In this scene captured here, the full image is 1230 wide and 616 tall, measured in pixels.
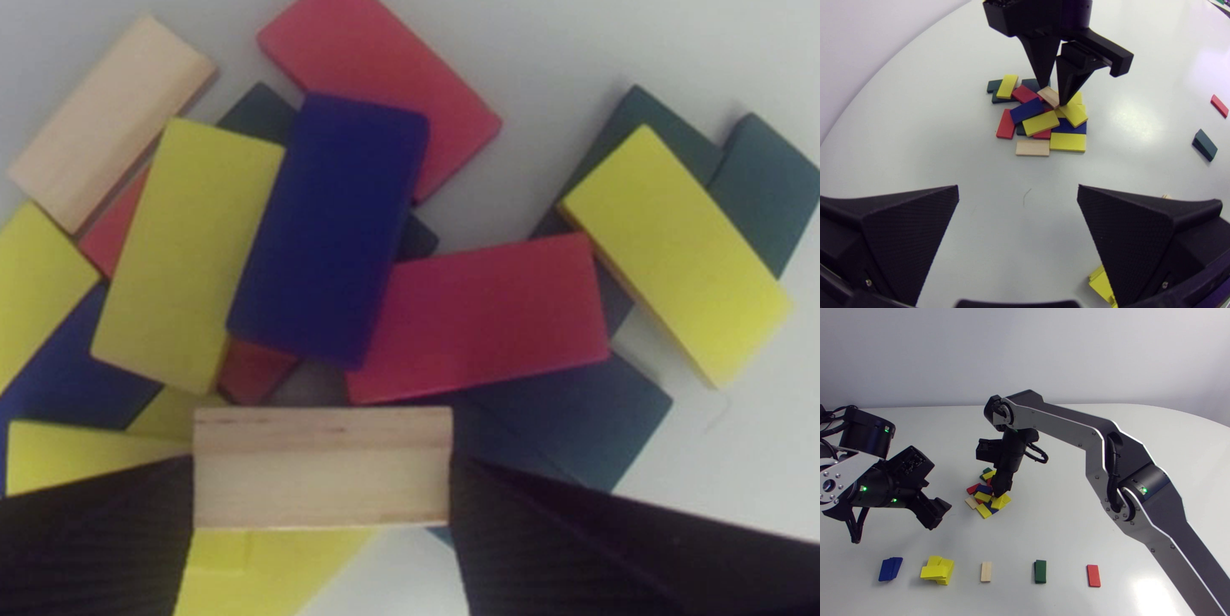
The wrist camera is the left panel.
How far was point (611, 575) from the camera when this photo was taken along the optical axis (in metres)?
0.076

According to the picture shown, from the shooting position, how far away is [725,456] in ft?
0.426

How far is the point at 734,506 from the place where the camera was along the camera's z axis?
5.09 inches

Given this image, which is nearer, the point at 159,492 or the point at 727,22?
the point at 159,492

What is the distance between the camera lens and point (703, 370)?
0.392 ft

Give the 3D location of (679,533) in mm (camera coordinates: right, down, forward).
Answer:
(32, 26, 83)

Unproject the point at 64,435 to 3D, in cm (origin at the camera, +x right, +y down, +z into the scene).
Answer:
(-5.6, 2.1, 11.5)

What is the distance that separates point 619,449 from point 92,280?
0.308 ft

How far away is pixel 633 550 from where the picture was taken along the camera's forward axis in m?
0.077

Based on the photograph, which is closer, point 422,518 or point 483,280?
point 483,280

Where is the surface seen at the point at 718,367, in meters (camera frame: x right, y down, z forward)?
(0.052, 0.010, 0.119)

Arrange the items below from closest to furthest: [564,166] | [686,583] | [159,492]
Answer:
1. [686,583]
2. [159,492]
3. [564,166]

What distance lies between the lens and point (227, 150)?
0.119m

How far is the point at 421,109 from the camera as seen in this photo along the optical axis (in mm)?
126

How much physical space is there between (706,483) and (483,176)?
6.9cm

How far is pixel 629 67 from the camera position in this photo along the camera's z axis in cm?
13.5

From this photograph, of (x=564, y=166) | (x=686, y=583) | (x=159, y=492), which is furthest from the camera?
(x=564, y=166)

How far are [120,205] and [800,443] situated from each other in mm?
132

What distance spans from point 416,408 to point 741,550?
0.194ft

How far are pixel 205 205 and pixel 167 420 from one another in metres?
0.036

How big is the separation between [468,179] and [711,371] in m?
0.053

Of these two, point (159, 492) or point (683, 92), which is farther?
point (683, 92)

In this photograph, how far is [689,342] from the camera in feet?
0.392
